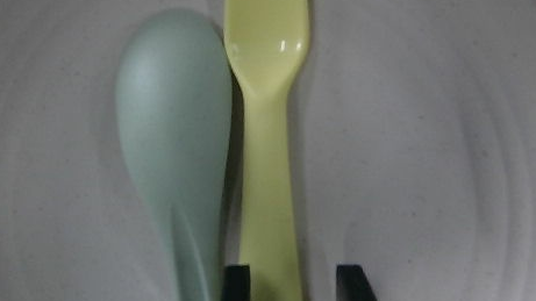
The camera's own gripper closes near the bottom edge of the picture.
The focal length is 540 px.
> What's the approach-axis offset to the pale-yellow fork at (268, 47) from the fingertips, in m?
0.011 m
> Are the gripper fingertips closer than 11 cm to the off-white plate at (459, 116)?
yes
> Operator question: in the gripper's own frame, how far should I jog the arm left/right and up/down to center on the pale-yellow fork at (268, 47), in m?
0.007 m left and 0.075 m up
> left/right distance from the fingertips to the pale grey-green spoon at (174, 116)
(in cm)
3.5 cm left
